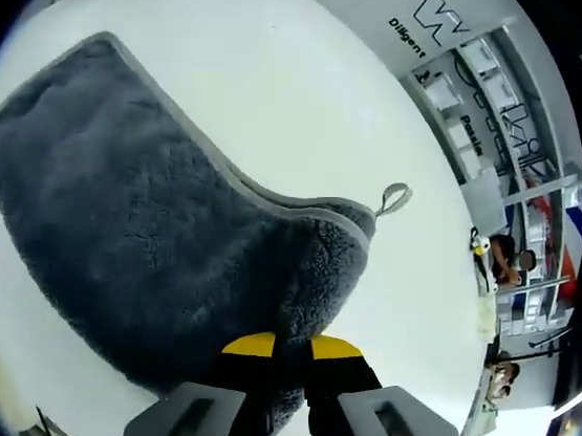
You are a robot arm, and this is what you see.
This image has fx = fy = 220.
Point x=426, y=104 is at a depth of 147.1 centimeters.
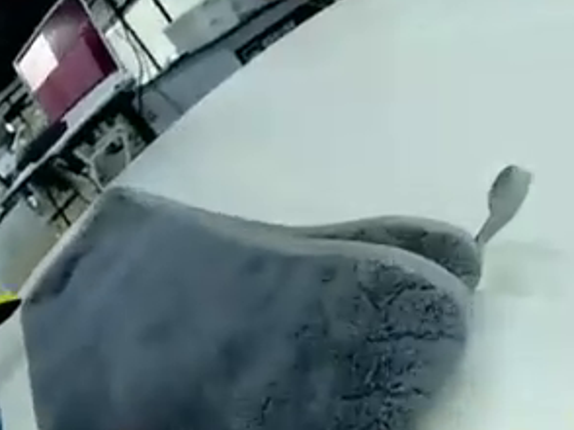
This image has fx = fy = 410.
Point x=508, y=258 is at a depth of 15.3 centimeters.
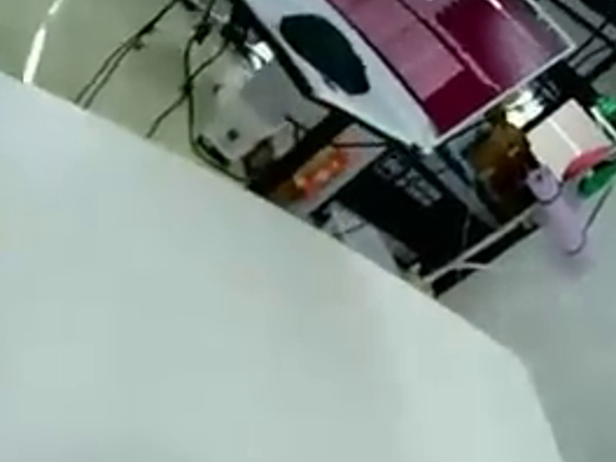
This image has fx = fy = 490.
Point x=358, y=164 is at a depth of 215.6 centimeters.
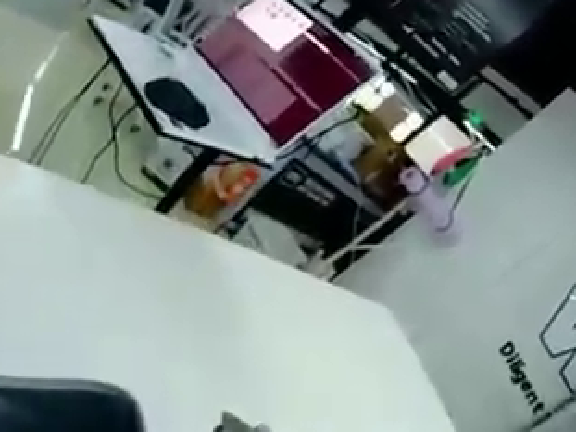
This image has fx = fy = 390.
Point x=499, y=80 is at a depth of 333.2 centimeters.
